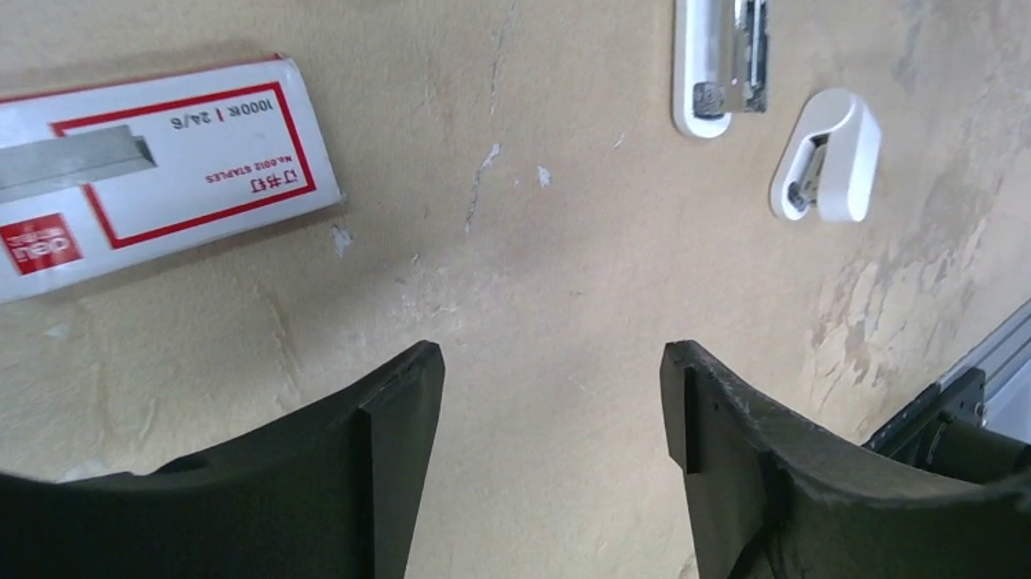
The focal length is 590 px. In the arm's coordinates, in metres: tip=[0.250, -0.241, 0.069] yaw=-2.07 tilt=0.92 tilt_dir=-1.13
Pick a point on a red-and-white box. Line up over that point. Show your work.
Red-and-white box: at (154, 165)
Where the gripper would land: (455, 310)
Gap right in the image ≈ -0.079 m
Gap up in the image ≈ 0.046 m
Image right, in the arm's axes = (cos(yaw), sin(yaw)) = (cos(-2.07), sin(-2.07)) = (-0.479, -0.878)
Image up, in the arm's axes = (-sin(yaw), cos(yaw)) = (0.878, -0.479)
Move = gap right * image right + gap up * image up = -0.079 * (-0.479, -0.878) + 0.046 * (0.878, -0.479) = (0.078, 0.047) m
New position = tip + move = (0.250, -0.241) + (0.078, 0.047) = (0.328, -0.194) m
Length of the move = sqrt(0.078^2 + 0.047^2) = 0.091 m
Lined up before moving (within 0.02 m)? 0.091 >= 0.02, so no
